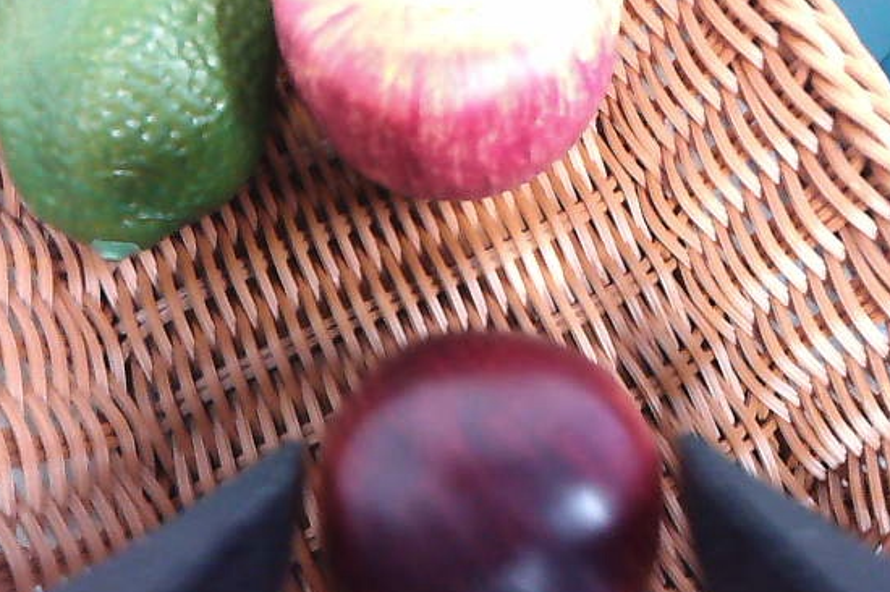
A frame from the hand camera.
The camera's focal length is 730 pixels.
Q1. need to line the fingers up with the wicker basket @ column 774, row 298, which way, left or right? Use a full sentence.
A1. For alignment with the wicker basket @ column 774, row 298, the direction of travel is right.

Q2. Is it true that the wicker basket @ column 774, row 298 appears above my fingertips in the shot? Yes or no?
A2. Yes.

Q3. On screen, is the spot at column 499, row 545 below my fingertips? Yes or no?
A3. Yes.

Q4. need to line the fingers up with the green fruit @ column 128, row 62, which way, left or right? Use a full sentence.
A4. For alignment with the green fruit @ column 128, row 62, the direction of travel is left.

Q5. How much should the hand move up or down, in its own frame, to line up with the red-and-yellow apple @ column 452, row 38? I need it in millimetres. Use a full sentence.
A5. The TCP, moving up or down in the gripper's frame to center on the red-and-yellow apple @ column 452, row 38, needs to go 66 mm up.

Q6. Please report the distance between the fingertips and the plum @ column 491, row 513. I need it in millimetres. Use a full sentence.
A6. The distance from the fingertips to the plum @ column 491, row 513 is 16 mm.

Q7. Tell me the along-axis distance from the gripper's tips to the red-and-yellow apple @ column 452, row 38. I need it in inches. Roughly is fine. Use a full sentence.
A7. The approach-axis offset between the TCP and the red-and-yellow apple @ column 452, row 38 is 1 in.

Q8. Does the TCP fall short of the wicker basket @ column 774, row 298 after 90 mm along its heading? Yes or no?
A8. no

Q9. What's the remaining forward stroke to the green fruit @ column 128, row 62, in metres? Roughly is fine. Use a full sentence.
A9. The green fruit @ column 128, row 62 lies ahead of the gripper tips, along the gripper axis, by 0.04 m.

